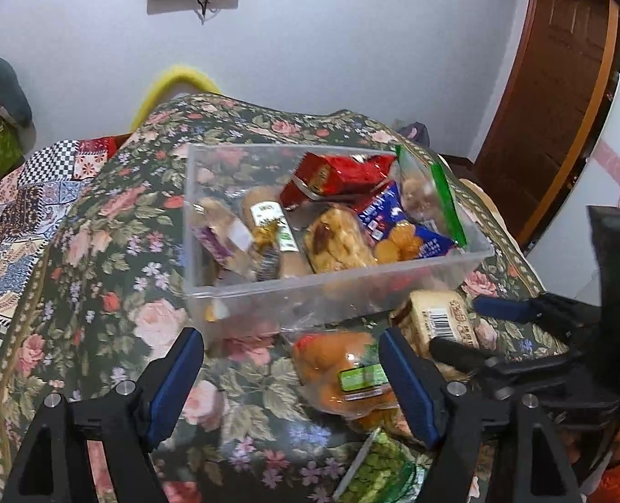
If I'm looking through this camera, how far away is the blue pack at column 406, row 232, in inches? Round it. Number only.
8
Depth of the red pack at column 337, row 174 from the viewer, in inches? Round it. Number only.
9
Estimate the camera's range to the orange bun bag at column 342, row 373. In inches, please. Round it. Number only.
6
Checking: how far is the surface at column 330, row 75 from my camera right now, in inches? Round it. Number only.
50
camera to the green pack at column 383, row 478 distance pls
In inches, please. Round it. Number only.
5
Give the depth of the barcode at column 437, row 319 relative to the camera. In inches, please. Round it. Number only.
8
